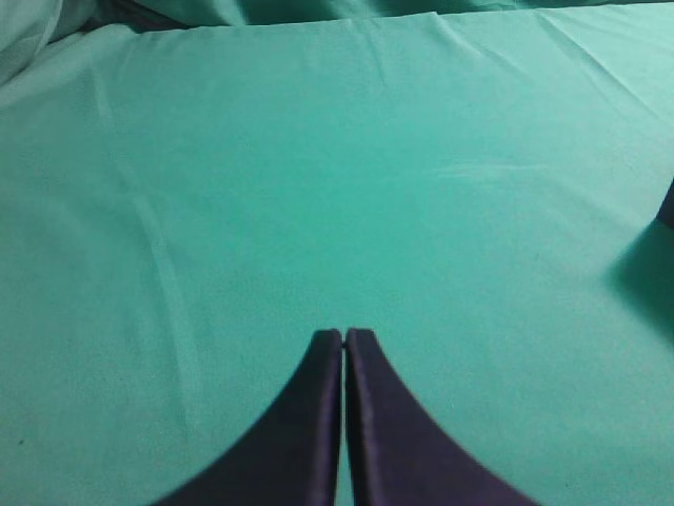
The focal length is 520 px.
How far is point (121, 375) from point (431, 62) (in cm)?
40.2

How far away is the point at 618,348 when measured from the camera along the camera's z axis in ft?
0.890

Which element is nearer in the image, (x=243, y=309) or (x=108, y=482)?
(x=108, y=482)

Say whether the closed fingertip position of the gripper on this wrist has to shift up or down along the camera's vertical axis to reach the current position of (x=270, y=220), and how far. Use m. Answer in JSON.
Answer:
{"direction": "up", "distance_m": 0.042}

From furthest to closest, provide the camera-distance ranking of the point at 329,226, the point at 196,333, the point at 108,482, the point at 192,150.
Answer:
1. the point at 192,150
2. the point at 329,226
3. the point at 196,333
4. the point at 108,482

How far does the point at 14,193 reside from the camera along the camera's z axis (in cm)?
38.3

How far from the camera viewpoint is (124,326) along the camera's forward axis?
0.970ft

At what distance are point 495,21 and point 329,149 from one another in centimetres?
30.3

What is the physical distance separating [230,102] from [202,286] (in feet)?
0.722

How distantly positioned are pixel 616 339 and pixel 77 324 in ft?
0.972

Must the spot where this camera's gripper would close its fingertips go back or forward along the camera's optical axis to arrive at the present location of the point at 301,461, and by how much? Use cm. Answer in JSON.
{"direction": "back", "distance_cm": 5.2}

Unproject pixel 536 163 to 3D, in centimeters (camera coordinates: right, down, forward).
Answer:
(15.1, -5.4, 39.4)

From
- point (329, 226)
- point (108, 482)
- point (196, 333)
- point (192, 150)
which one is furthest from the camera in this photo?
point (192, 150)

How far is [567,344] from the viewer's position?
27.5cm

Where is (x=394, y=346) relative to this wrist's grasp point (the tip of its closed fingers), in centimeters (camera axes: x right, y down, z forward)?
(2.8, 2.7, 15.6)

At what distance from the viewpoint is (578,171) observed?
0.385 m

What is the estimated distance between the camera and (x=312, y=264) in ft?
1.062

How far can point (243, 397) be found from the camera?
0.259m

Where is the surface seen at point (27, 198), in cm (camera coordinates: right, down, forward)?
(-22.4, -2.7, 37.8)

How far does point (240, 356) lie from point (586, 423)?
6.76 inches

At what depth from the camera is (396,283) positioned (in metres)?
0.310

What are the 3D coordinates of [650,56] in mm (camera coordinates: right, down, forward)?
(314, -180, 524)

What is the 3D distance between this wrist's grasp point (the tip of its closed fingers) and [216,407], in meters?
0.158

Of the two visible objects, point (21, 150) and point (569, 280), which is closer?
point (569, 280)

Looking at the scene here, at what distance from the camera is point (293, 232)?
0.345 metres

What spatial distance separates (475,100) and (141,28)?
0.394m

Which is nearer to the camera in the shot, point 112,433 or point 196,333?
point 112,433
